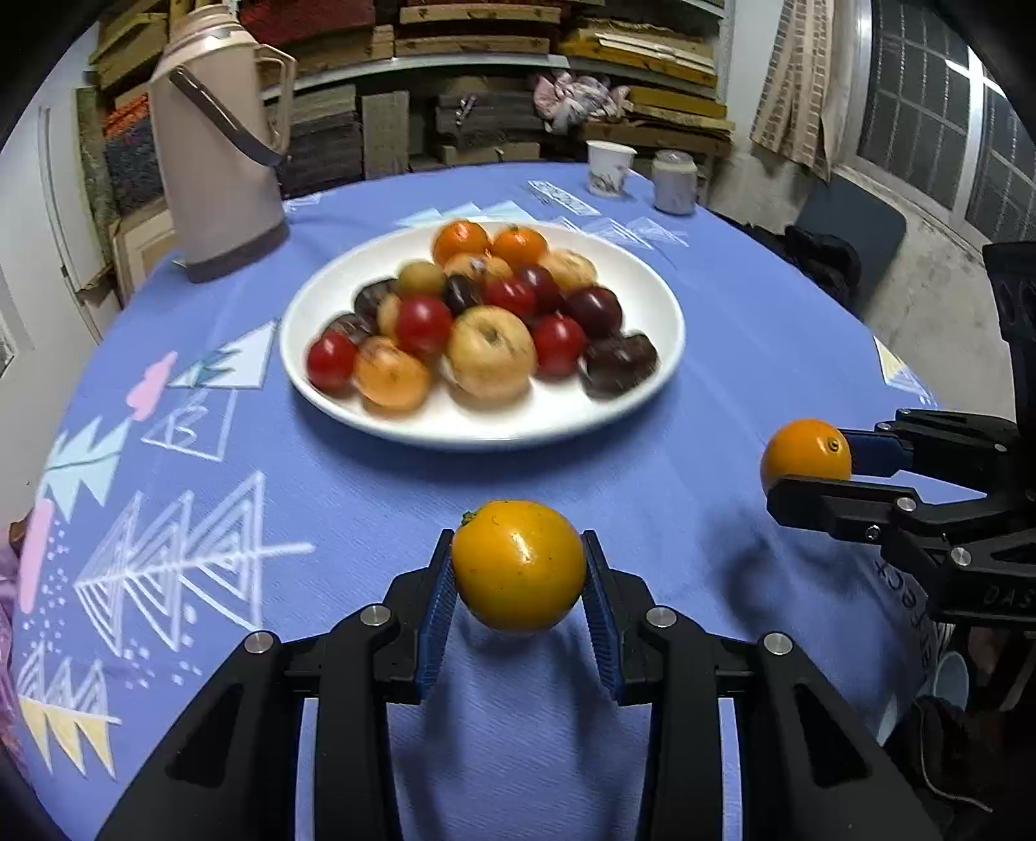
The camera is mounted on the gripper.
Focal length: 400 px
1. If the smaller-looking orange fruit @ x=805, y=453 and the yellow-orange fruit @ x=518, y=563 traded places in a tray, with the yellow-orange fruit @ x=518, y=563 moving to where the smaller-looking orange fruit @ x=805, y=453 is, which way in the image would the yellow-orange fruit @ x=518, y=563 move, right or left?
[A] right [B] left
[A] right
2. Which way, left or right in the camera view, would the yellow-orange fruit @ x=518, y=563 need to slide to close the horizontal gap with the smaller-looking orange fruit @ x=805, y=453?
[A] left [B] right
[B] right
